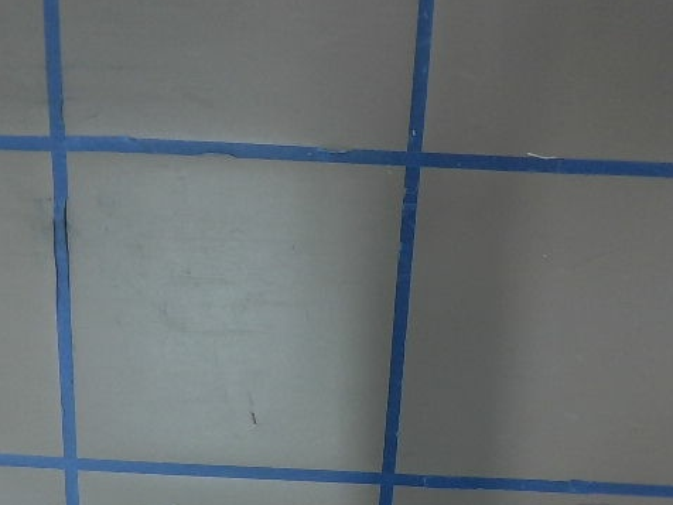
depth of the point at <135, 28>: 43.0 centimeters
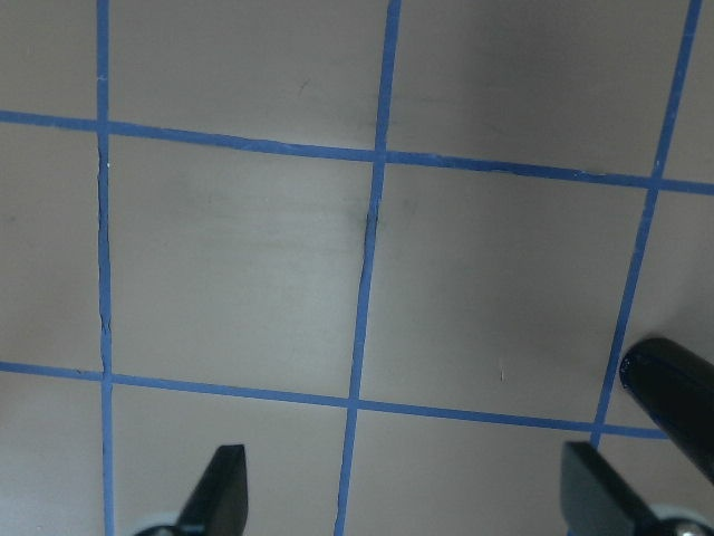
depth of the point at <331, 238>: 46.6 centimeters
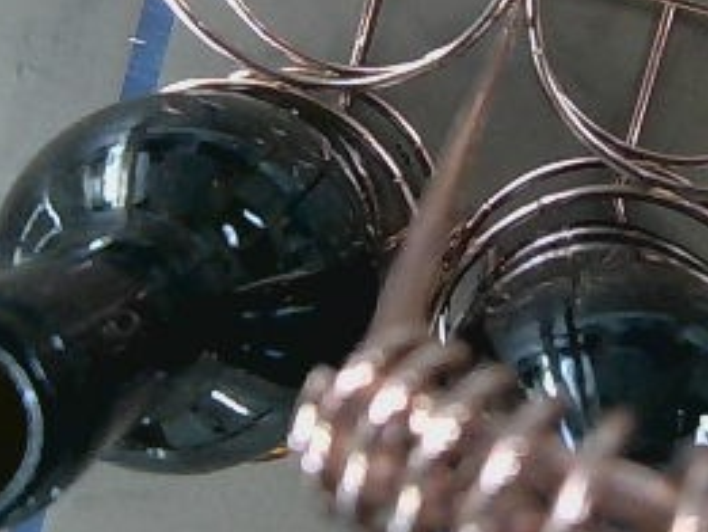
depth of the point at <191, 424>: 23.1 centimeters
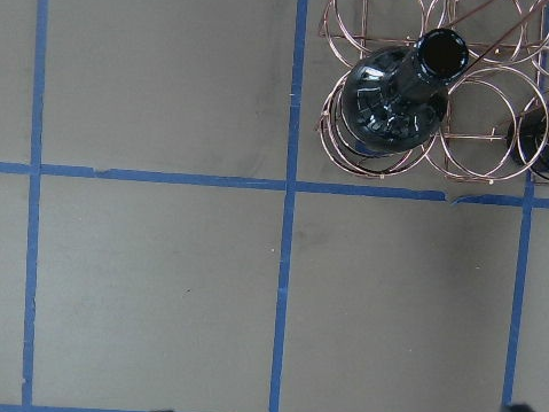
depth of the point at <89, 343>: 52.8 centimeters
